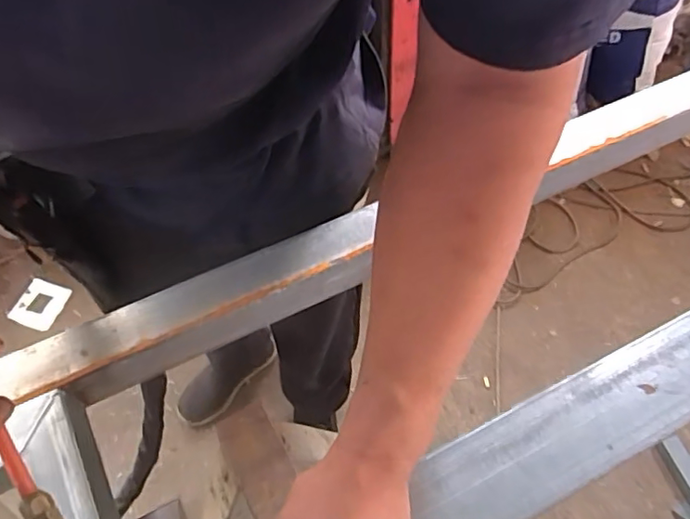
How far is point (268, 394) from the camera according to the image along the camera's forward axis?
4.047ft

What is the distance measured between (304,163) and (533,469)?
30.7 cm

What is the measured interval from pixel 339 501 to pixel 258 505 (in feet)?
0.586

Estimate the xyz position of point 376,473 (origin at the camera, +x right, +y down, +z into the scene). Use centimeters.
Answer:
(2.0, 12.9, 31.3)

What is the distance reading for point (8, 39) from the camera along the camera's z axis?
262 mm

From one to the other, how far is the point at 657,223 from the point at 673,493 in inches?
29.07

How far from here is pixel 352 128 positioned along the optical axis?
47.9 cm

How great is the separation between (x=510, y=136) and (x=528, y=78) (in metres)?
0.029

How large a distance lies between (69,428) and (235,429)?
5.89 inches

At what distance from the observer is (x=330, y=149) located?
468 millimetres

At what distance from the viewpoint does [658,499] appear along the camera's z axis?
3.422 ft

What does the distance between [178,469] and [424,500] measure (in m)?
0.908

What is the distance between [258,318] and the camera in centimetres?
45.0

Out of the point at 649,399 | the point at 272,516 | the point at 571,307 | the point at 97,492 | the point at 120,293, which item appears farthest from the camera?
the point at 571,307

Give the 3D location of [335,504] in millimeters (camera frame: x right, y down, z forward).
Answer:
(-5, 147, 311)

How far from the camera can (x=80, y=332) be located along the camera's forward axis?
432mm

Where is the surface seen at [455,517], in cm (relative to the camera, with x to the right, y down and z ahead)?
(8.2, 18.9, 37.2)

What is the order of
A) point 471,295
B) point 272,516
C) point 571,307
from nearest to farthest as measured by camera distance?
point 471,295
point 272,516
point 571,307

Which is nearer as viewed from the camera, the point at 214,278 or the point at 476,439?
the point at 476,439

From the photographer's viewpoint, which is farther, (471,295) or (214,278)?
(214,278)

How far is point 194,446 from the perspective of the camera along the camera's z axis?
1.175 meters

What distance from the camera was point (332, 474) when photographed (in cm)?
31.9

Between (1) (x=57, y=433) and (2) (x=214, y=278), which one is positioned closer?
(1) (x=57, y=433)
